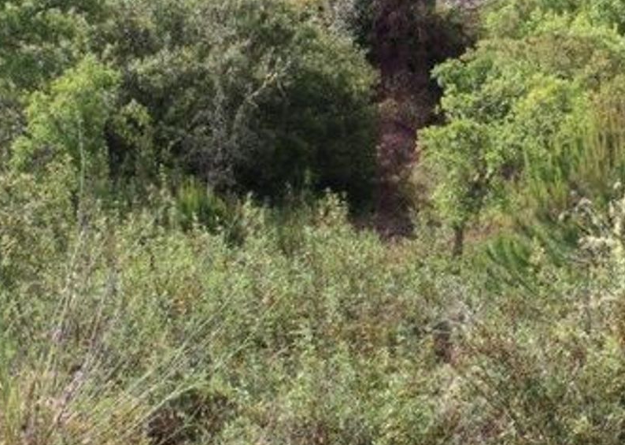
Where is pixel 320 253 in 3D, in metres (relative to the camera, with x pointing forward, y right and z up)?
(12.09, 0.06, -0.23)

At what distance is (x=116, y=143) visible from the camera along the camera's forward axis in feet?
70.7

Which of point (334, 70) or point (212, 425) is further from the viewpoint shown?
point (334, 70)

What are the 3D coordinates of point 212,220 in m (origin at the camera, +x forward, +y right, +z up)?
(17.21, -1.04, 0.03)

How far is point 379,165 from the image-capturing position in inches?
959

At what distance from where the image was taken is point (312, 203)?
21208mm

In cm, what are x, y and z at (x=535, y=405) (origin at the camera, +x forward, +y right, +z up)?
(688, 96, -79)

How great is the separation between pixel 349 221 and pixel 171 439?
45.7ft

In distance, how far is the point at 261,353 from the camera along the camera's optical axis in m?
9.09

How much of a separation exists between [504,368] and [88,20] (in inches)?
549

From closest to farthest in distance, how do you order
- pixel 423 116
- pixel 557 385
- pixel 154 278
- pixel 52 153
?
pixel 557 385 < pixel 154 278 < pixel 52 153 < pixel 423 116

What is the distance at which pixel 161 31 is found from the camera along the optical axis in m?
22.8

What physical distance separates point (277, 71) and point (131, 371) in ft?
50.0

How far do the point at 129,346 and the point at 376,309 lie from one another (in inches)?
131

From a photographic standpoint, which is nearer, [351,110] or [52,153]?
[52,153]

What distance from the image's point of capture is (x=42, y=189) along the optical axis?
12615mm

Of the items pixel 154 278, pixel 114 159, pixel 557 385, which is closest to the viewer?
pixel 557 385

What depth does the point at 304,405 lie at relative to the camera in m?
7.18

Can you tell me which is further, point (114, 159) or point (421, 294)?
point (114, 159)

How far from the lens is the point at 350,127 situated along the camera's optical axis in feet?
75.9

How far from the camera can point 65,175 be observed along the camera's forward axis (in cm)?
1484

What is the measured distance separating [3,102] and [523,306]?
1278 cm

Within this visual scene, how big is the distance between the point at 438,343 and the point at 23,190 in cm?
367
